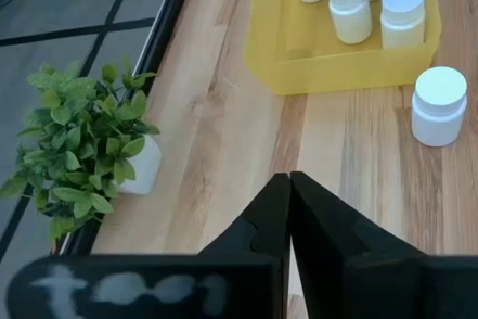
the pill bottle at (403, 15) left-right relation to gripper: Right.
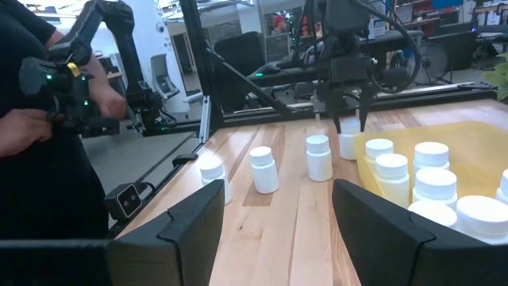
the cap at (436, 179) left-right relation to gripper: Right.
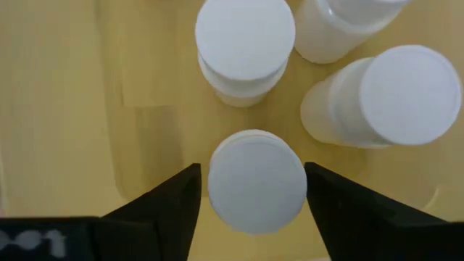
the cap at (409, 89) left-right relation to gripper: Right.
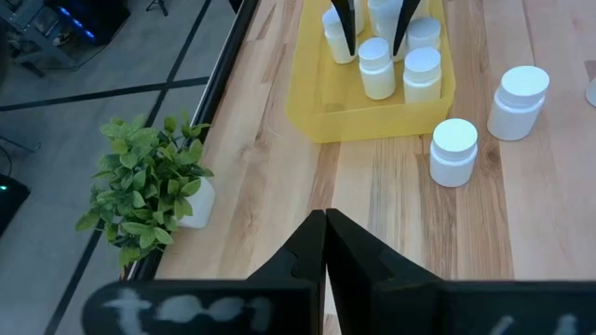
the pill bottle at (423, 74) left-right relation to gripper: Right.
